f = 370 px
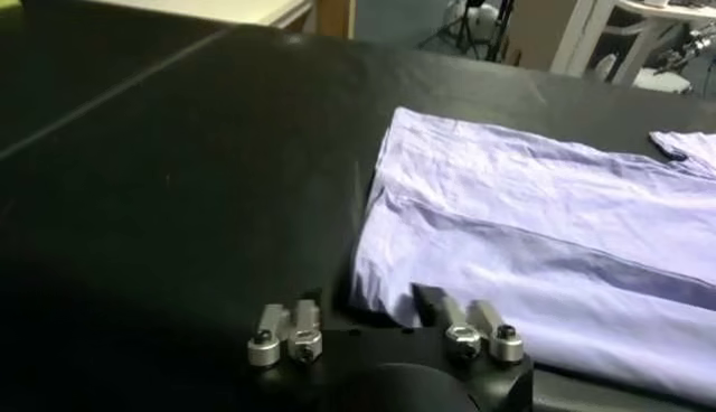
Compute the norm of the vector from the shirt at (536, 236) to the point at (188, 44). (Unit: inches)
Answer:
Approximately 22.3 in.
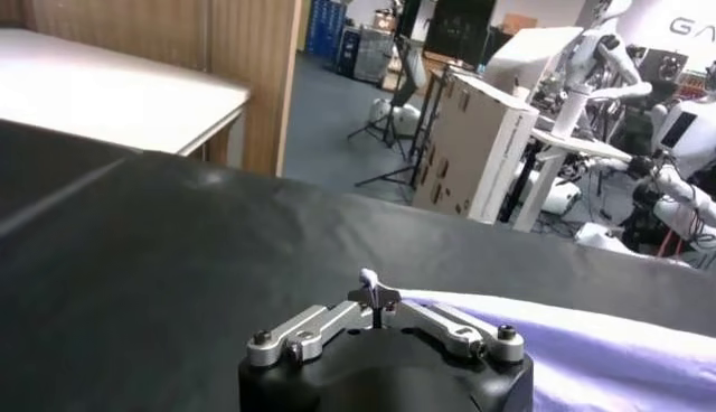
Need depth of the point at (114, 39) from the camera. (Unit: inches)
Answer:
Approximately 47.0 in.
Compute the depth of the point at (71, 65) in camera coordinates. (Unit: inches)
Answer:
I'd estimate 33.4 in.
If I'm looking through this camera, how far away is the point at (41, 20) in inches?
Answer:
45.0 in, roughly.
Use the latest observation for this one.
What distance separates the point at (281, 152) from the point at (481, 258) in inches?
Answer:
Somewhere around 28.5 in.
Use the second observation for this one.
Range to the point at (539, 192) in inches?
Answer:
60.0 in from the camera.
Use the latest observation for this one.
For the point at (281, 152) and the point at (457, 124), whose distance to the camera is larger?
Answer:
The point at (457, 124) is further.
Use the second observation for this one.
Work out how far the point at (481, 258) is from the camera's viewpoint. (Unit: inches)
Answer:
It's 19.2 in away.
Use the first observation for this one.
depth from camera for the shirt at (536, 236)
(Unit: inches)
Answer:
11.0 in from the camera.
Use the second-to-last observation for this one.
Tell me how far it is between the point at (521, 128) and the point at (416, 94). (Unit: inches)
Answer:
They're about 5.7 in apart.
